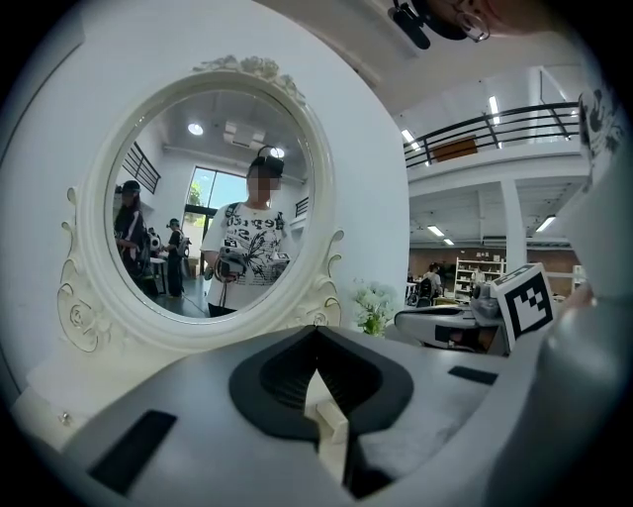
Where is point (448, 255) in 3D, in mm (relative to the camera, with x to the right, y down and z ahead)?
(4354, 89, 4022)

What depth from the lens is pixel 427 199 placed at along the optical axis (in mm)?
2389

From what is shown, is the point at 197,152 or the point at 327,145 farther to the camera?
the point at 327,145

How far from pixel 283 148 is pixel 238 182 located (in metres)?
0.143

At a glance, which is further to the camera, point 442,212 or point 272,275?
point 442,212

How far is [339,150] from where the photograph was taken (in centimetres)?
41.7

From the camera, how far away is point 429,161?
218.0cm

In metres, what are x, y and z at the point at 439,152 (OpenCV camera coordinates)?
(2.315, -1.913, 2.028)

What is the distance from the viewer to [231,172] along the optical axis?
273 mm

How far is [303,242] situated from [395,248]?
50.0 centimetres

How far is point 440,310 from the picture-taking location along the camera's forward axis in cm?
16.8

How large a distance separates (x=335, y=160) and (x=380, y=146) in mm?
386

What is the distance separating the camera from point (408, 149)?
249.3cm

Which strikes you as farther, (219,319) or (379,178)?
(379,178)

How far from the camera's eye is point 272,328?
284mm

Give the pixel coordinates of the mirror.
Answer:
(213, 198)

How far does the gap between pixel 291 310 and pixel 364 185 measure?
1.529 ft

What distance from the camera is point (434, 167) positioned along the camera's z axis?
196.2cm
